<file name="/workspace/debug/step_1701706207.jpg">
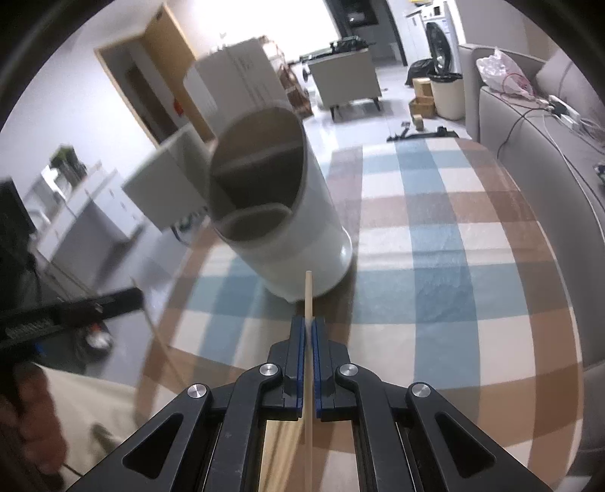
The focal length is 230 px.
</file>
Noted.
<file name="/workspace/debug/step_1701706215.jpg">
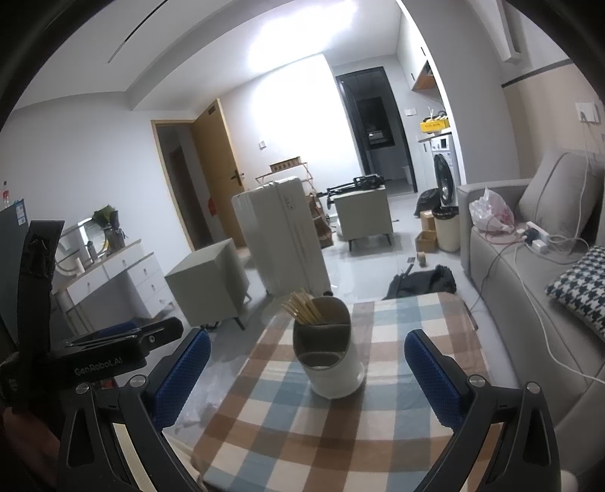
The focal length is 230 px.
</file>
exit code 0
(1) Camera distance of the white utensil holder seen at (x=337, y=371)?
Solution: 36.8cm
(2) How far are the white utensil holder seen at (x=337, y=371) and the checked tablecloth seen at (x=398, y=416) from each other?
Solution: 14.6cm
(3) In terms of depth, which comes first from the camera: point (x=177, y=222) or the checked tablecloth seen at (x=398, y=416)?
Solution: The checked tablecloth seen at (x=398, y=416)
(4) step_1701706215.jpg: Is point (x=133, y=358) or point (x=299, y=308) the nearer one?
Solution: Point (x=133, y=358)
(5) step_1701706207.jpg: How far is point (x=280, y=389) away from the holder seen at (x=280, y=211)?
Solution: 14.0cm
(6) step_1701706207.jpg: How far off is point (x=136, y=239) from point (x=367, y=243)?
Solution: 199.9cm
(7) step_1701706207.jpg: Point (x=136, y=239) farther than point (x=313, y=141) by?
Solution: 21.3cm
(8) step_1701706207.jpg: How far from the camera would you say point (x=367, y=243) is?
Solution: 27.6cm
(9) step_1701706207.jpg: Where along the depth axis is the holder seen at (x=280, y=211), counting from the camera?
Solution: 18.2cm
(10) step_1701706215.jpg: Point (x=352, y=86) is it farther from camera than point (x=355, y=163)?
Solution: Yes
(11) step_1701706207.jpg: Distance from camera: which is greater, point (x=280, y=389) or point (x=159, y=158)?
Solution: Point (x=159, y=158)
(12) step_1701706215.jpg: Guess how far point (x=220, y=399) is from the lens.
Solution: 80.2cm
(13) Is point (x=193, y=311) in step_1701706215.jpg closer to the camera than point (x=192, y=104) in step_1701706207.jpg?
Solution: Yes
